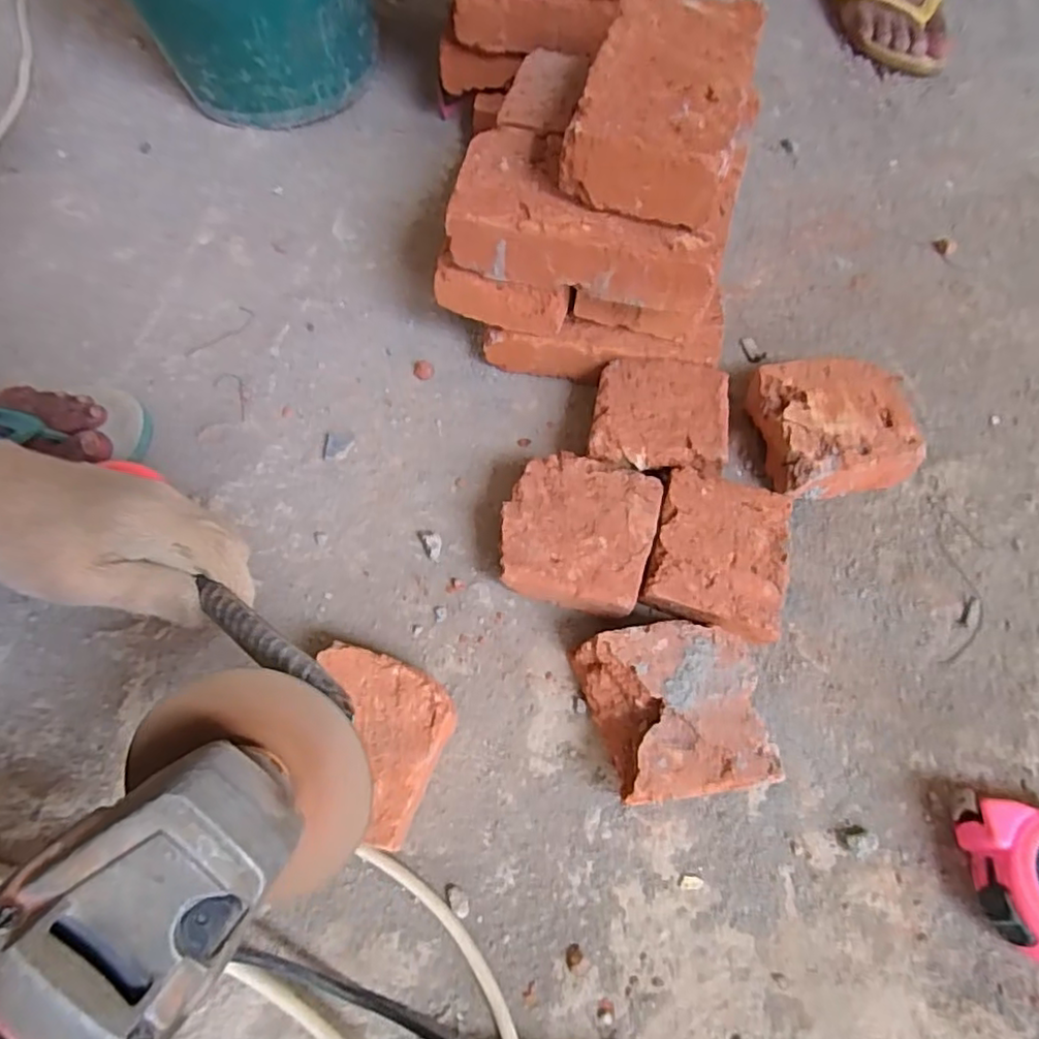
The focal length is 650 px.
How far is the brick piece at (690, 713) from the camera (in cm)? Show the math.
Endpoints: (652, 623), (699, 796)
Real size ≈ 11.9 cm
Size in the image = √((699 - 652)² + (796 - 623)²) = 179 px
Depth = focal length × real size / size in the image = 650 × 11.9 / 179 = 43.2 cm
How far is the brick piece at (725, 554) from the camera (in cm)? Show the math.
Endpoints: (741, 484), (707, 624)
Real size ≈ 10.6 cm
Size in the image = √((741 - 707)² + (624 - 484)²) = 144 px
Depth = focal length × real size / size in the image = 650 × 10.6 / 144 = 47.8 cm
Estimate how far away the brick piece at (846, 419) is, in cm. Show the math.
Endpoints: (753, 425), (919, 426)
Real size ≈ 13.3 cm
Size in the image = √((919 - 753)² + (426 - 425)²) = 166 px
Depth = focal length × real size / size in the image = 650 × 13.3 / 166 = 52.1 cm
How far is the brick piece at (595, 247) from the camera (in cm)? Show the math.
Endpoints: (452, 190), (721, 258)
Real size ≈ 20.6 cm
Size in the image = √((721 - 452)² + (258 - 190)²) = 277 px
Depth = focal length × real size / size in the image = 650 × 20.6 / 277 = 48.3 cm
